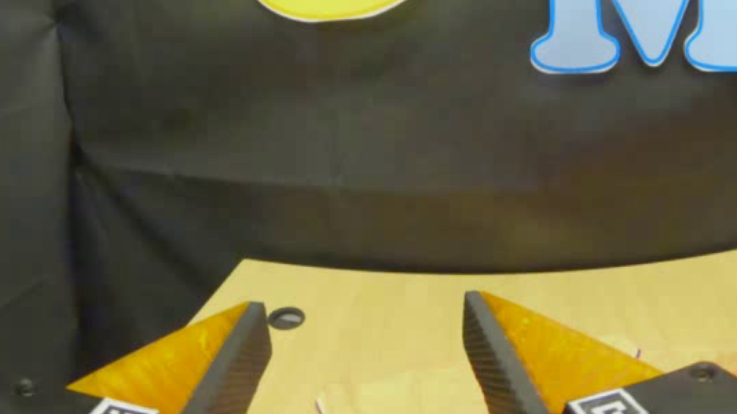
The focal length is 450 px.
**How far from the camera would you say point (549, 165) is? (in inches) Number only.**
24.4

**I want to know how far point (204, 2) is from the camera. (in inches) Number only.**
25.5

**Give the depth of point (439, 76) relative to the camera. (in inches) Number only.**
23.8

